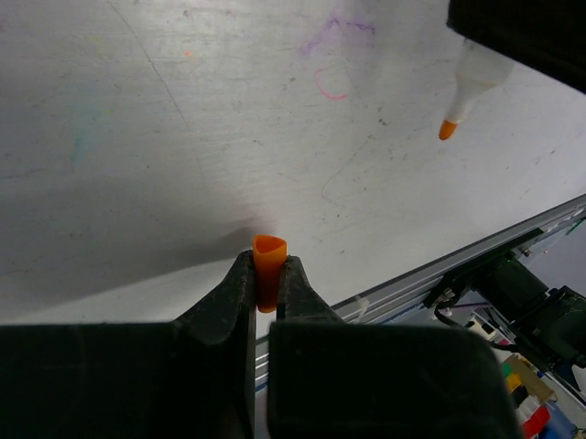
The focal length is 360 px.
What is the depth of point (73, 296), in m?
0.121
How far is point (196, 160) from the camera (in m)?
0.108
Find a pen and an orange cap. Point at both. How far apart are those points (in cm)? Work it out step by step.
Pen: pixel (473, 78), depth ≈ 8.7 cm
Orange cap: pixel (269, 261), depth ≈ 13.3 cm
Offset across the image ≈ 7.2 cm
Depth offset = 13.3 − 8.7 = 4.6 cm
Straight-line distance = √(offset across the image² + depth offset²) = √(7.2² + 4.6²) = 8.5 cm
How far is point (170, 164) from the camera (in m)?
0.104
